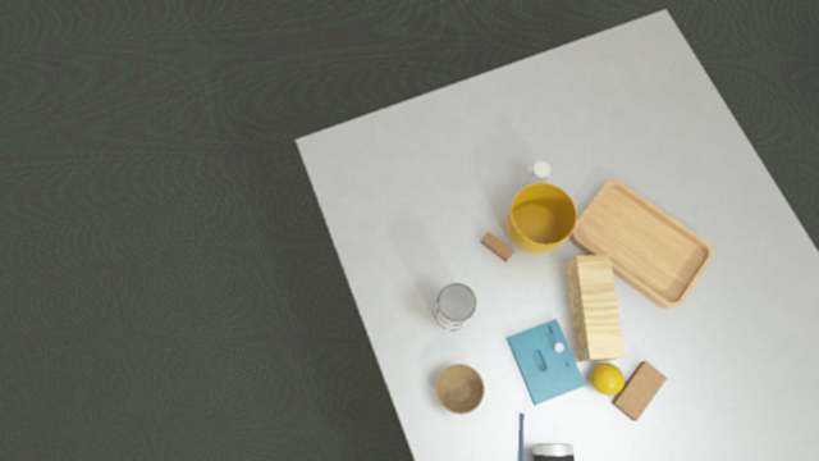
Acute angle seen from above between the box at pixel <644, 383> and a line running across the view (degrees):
49
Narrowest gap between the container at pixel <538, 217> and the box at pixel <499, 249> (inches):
0.4
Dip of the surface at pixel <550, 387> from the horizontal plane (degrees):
0
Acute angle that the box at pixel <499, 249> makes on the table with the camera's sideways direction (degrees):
40
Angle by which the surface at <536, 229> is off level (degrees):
0
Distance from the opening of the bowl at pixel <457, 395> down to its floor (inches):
1.3
